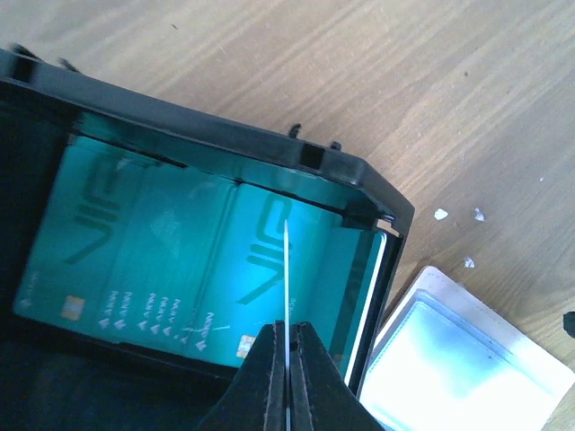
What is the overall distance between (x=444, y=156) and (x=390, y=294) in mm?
81

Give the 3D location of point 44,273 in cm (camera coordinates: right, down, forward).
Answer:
(-11.5, 2.6, 16.6)

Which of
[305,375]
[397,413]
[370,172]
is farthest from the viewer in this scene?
[397,413]

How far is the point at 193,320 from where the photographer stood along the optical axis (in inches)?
6.67

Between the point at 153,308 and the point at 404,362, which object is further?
the point at 404,362

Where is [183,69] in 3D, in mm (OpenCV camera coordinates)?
(-53, -78, 183)

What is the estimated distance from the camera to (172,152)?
0.468ft

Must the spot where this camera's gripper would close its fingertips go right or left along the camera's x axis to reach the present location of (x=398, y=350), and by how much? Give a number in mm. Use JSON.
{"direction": "right", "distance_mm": 60}

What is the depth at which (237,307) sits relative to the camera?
6.72 inches

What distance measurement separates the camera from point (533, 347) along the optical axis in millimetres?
195

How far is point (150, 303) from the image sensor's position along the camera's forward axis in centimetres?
16.8

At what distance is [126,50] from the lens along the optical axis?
181 millimetres

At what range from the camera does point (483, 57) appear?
19.4cm

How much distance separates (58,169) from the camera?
0.551ft

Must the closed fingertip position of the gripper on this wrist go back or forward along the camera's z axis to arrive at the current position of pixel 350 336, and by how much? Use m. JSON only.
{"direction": "forward", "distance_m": 0.031}

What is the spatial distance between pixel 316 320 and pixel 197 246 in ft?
0.217

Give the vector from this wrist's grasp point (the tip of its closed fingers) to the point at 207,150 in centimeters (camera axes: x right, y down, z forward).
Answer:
(-2.6, -5.6, 1.8)

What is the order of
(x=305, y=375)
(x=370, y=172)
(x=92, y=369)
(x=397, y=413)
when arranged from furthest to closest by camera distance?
(x=397, y=413)
(x=92, y=369)
(x=370, y=172)
(x=305, y=375)

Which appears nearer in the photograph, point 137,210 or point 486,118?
point 137,210

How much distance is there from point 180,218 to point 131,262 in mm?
31

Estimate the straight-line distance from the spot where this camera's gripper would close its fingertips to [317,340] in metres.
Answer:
0.018

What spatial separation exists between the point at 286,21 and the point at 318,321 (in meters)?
0.155

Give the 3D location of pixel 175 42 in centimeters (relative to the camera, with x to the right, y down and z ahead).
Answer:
(-5.8, -9.2, 18.3)

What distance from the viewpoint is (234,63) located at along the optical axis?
185 mm

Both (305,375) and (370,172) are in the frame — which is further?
(370,172)

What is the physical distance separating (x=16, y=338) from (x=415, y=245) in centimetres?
20.0

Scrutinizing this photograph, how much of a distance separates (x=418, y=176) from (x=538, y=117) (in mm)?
78
